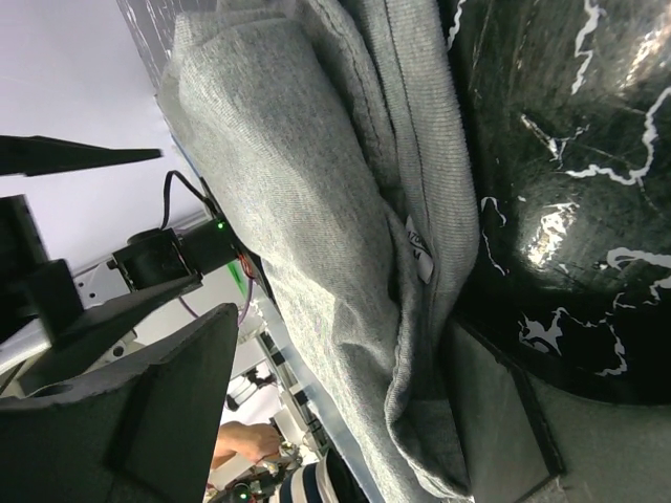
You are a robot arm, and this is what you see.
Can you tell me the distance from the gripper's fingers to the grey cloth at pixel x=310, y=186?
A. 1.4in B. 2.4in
B
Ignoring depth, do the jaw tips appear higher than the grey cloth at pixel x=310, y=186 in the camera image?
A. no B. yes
A
